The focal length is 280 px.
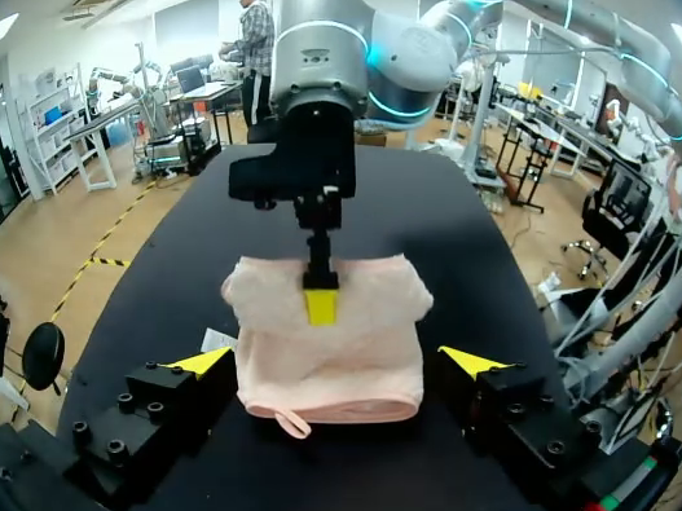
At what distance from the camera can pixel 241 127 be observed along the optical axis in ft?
9.227

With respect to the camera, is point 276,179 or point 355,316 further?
point 355,316

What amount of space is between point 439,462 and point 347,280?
8.33 inches

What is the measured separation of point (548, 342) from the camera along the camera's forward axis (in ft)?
0.984

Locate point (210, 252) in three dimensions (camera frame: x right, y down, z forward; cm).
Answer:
(-20.5, -0.3, 39.7)

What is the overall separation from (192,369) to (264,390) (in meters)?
0.165

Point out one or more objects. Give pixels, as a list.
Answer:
- towel (329, 355)

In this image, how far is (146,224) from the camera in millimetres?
1564

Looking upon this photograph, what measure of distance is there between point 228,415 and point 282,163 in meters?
0.248

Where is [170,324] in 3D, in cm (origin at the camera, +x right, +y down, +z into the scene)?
(-22.1, 9.1, 29.9)

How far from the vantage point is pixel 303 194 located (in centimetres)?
18.8

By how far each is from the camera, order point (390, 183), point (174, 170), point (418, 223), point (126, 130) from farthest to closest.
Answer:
point (126, 130)
point (174, 170)
point (390, 183)
point (418, 223)

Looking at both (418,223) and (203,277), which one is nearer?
(203,277)

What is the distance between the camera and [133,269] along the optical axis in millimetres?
357

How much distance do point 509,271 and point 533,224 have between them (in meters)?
1.825

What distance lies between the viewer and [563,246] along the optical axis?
1564 mm

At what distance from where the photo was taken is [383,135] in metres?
2.035

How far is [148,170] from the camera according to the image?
201.2cm
